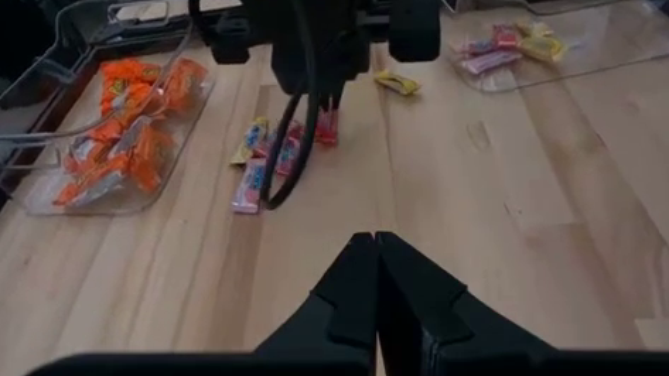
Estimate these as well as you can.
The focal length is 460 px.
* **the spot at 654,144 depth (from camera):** 38.8 centimeters
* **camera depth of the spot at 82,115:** 53.9 centimeters
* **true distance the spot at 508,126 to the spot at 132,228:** 35.5 centimeters
